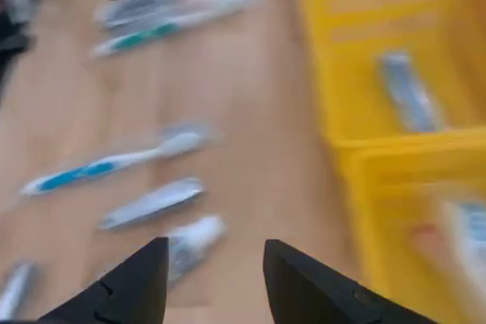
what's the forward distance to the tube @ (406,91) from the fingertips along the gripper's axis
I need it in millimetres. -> 159 mm.
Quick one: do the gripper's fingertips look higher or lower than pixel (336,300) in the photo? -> Higher.
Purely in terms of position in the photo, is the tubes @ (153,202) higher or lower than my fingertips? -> Higher.
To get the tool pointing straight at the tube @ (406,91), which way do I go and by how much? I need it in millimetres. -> 140 mm to the right, then 35 mm up.
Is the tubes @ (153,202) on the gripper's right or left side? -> Left.
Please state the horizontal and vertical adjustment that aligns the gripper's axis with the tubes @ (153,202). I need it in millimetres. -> 38 mm to the left, then 43 mm down.
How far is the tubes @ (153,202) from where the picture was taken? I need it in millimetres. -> 259 mm.
